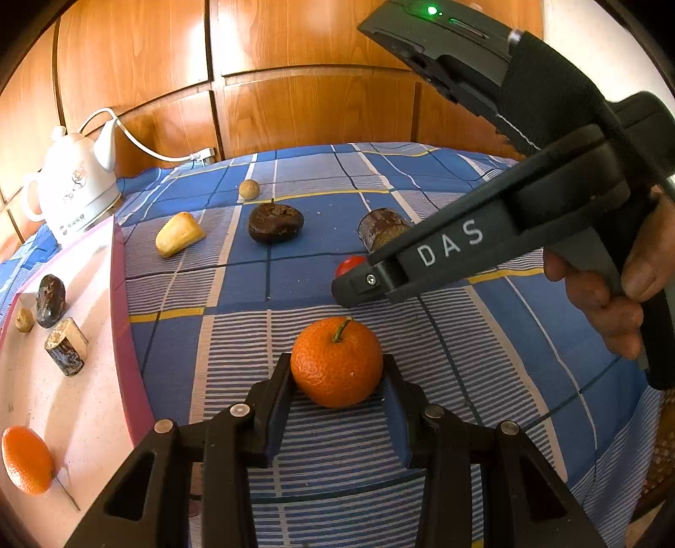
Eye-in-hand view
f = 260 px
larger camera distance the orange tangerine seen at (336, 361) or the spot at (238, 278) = spot at (238, 278)
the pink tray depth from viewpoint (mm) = 120
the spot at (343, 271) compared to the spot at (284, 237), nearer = spot at (343, 271)
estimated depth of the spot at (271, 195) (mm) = 268
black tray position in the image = Black tray not visible
